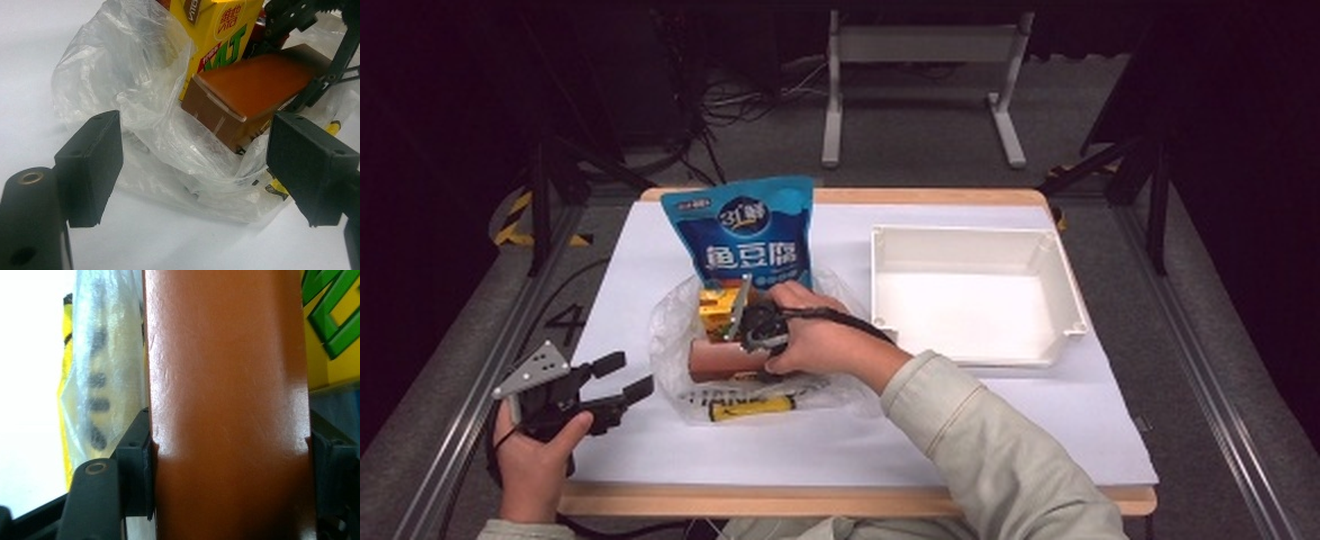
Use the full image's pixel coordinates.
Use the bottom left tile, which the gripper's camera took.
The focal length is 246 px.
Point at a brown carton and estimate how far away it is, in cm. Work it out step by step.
Location: (226, 405)
Edges: (151, 408), (307, 400)
Apparent size = sqrt((307 - 151)^2 + (408 - 400)^2) = 156 px
Physical size ≈ 4.5 cm
Distance = focal length * physical size / apparent size = 246 * 4.5 / 156 = 7.1 cm
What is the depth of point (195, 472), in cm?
6.9
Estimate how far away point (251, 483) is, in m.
0.069
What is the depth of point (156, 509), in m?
0.072
